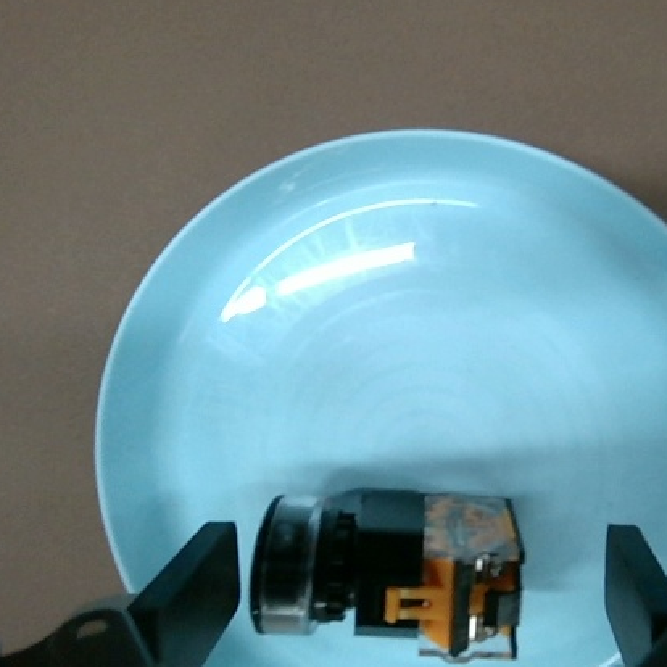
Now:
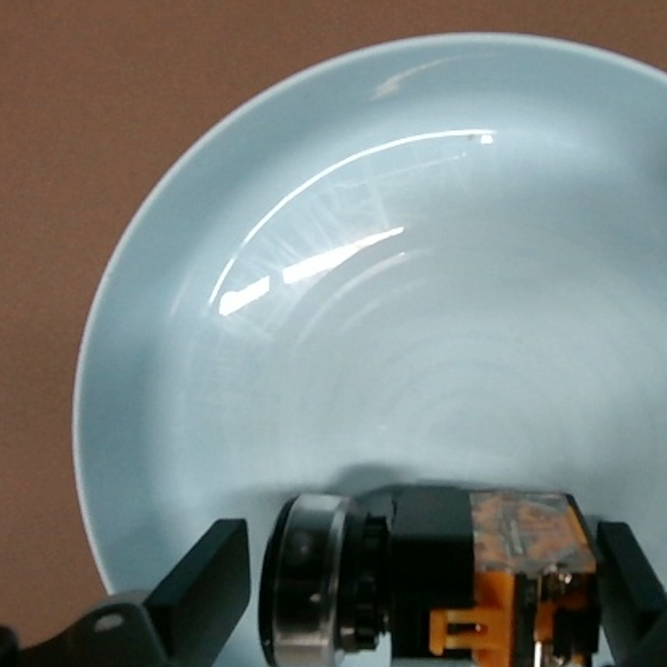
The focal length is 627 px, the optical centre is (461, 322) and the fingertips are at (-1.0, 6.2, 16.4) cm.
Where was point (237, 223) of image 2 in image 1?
[240, 266]
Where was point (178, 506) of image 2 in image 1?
[180, 502]
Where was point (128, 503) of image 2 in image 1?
[139, 499]
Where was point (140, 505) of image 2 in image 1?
[149, 500]
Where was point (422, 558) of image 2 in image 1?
[382, 546]
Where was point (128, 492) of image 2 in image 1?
[139, 489]
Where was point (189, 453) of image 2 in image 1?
[191, 456]
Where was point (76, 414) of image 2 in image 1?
[99, 423]
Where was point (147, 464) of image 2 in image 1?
[156, 466]
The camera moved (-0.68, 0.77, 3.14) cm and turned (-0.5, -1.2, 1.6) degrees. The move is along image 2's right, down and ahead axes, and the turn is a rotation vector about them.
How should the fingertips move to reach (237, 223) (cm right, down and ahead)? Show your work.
In image 1: (240, 266)
Lens distortion: small
With the camera's turn undone = (240, 266) rotated by (0.5, 1.2, -1.6) degrees = (253, 267)
Shift in y = 267 − 223 = 44 px
Pixels from centre = 267 − 322 = -55 px
Depth = (focal length × move down − pixels from centre × move ahead) ÷ shift = (627 × 0.77 − (-55) × 3.14) ÷ 44 = (482.79 − (-172.7)) ÷ 44 = 655.49 ÷ 44 = 14.9 cm
Right of the camera = (x − centre x) × depth ÷ focal length = (237 − 461) × 14.9 ÷ 627 = -5.3 cm
Down from the camera = (y − centre y) × depth ÷ focal length = (223 − 322) × 14.9 ÷ 627 = -2.4 cm
Offset = (right, down, depth) − fingertips = (-5.3, -2.4, 14.9) − (-1.0, 6.2, 16.4) = (-4.3, -8.6, -1.5) cm
Between the fingers? no
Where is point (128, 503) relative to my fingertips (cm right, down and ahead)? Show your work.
In image 1: (139, 499)
Lens distortion: small
With the camera's turn undone = (139, 499) rotated by (0.5, 1.2, -1.6) degrees = (161, 500)
Shift in x = 161 − 128 = 33 px
Pixels from centre = 161 − 461 = -300 px
Depth = (focal length × move right − pixels from centre × move ahead) ÷ shift = (627 × (-0.68) − (-300) × 3.14) ÷ 33 = (-426.36 − (-942)) ÷ 33 = 515.64 ÷ 33 = 15.6 cm
Right of the camera ≈ -8.4 cm
Down from the camera ≈ 4.6 cm
Offset = (right, down, depth) − fingertips = (-8.4, 4.6, 15.6) − (-1.0, 6.2, 16.4) = (-7.4, -1.6, -0.8) cm
Between the fingers? no
